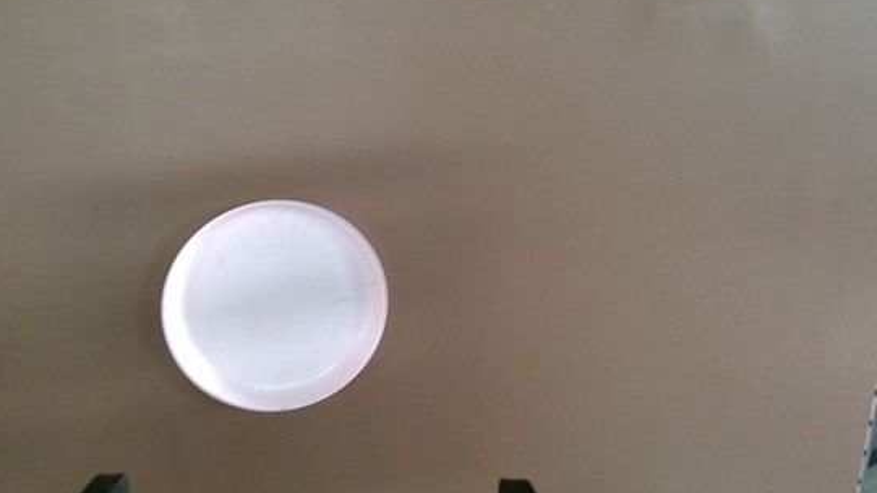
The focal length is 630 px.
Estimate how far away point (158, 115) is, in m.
0.482
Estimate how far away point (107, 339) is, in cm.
51.9
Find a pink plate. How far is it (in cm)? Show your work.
Pixel: (274, 304)
Opposite edges: (161, 305), (388, 305)
Apparent size = 388 - 161 = 227 px
Actual size: about 18.8 cm
Depth = focal length * actual size / apparent size = 630 * 18.8 / 227 = 52.2 cm
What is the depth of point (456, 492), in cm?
62.6
